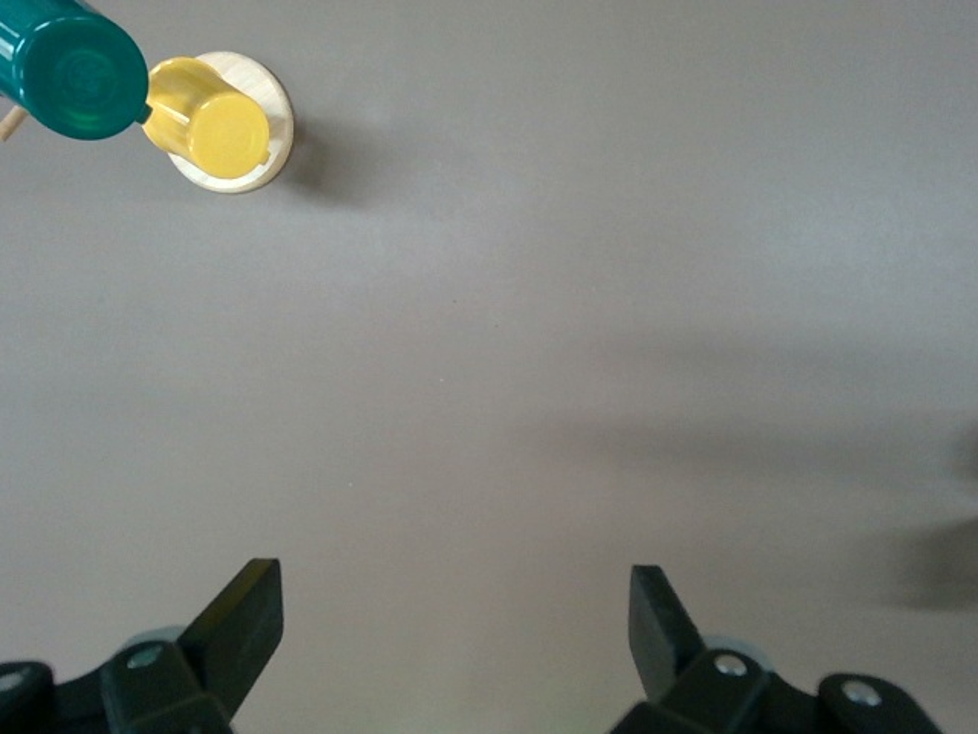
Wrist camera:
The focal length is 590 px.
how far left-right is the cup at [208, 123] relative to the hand Left by 0.198 meters.
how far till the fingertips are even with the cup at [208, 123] About 0.284 meters.
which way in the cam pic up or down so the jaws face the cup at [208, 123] Up.
